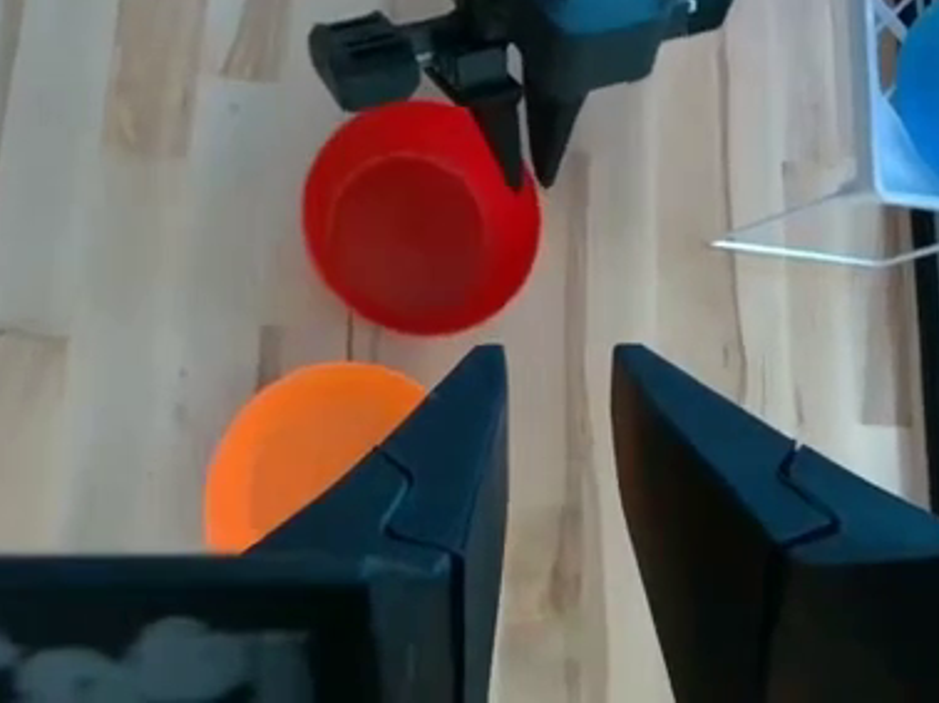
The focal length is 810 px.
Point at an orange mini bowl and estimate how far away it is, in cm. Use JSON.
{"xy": [324, 416], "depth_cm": 40.3}
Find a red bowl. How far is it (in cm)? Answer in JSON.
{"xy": [423, 232], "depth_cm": 43.7}
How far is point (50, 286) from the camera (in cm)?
38.7
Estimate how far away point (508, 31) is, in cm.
32.4
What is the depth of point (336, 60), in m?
0.317
